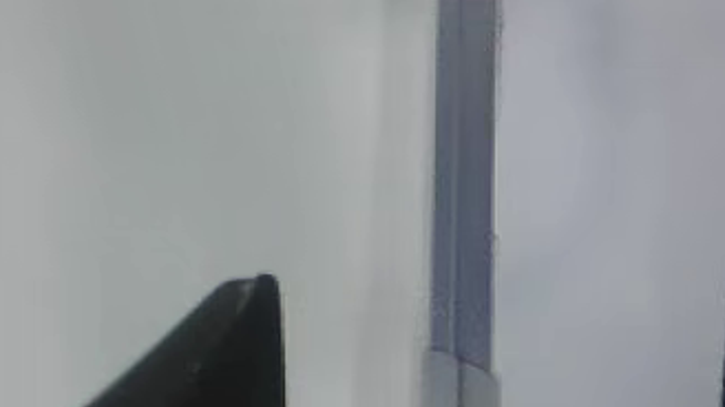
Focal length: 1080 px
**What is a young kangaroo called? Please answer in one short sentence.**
A young kangaroo is called a joey.

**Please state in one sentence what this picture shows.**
The picture shows a blurry close view of pale, whitish surfaces divided by a bluish-grey vertical strip with a lighter rounded piece at its lower end, while a dark gripper finger appears at the bottom left.

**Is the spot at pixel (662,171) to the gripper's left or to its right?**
right

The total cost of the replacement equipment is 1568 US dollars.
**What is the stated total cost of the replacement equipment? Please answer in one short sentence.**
The total cost of the replacement equipment is 1568 US dollars.

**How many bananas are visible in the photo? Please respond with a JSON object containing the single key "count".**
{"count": 0}

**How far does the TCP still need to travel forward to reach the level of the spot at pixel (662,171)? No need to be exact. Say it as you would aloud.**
seventeen centimetres

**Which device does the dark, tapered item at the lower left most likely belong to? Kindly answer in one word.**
Gripper

